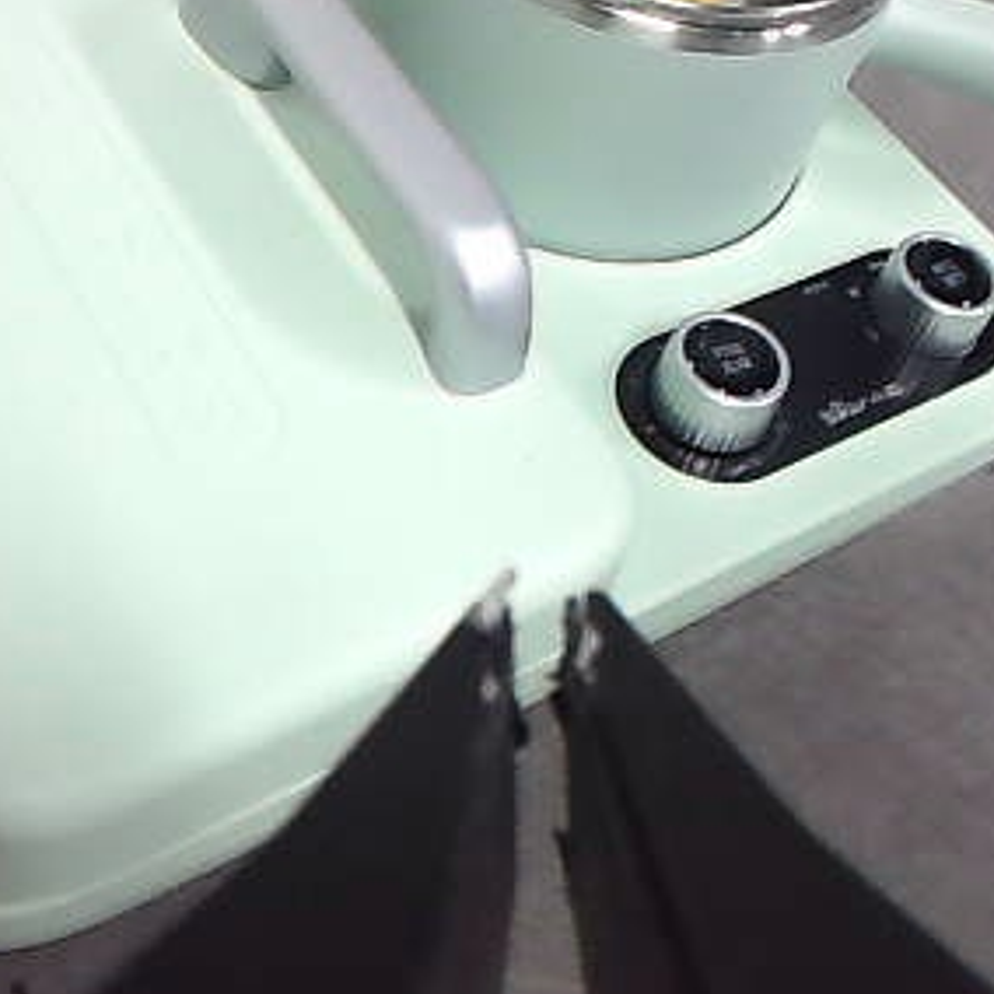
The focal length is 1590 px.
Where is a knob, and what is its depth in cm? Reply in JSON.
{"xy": [719, 372], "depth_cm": 41.3}
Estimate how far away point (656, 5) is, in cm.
38.6
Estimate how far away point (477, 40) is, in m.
0.41
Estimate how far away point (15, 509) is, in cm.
31.9
